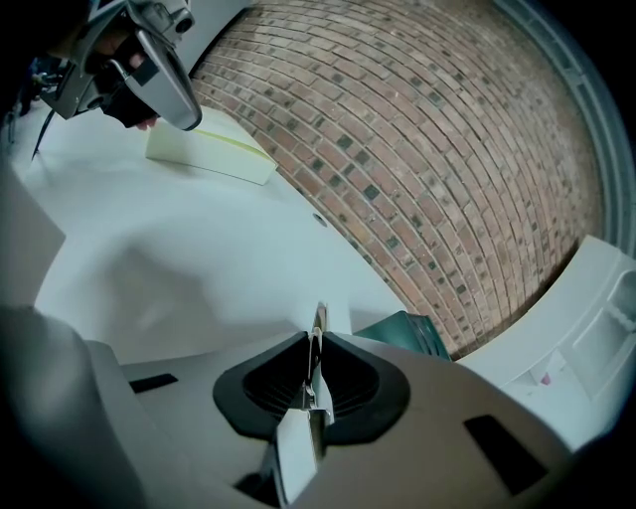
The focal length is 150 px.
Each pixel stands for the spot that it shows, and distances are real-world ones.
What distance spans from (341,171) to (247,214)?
372 millimetres

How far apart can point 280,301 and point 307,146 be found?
51.7 cm

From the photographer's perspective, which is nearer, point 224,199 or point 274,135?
point 224,199

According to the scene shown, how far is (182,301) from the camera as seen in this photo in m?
0.089

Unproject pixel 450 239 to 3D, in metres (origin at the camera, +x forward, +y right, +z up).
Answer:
(0.417, 0.487, 0.069)

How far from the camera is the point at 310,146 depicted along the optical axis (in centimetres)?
43.9

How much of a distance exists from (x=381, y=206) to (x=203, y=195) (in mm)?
479

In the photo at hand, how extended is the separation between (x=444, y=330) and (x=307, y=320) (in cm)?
80.3

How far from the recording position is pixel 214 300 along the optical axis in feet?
0.356

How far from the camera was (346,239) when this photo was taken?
0.529 m

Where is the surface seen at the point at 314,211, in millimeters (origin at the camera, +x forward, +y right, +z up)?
(470, 5, 153)

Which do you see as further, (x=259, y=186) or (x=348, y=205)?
(x=348, y=205)

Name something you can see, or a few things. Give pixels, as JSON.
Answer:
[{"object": "metal clip", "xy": [318, 319]}]

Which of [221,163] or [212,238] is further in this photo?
[221,163]

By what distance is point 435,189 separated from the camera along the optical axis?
0.378 meters

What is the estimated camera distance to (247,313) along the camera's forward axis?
0.122 metres

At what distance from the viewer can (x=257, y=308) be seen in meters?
0.132

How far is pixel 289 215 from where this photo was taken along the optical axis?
319 mm
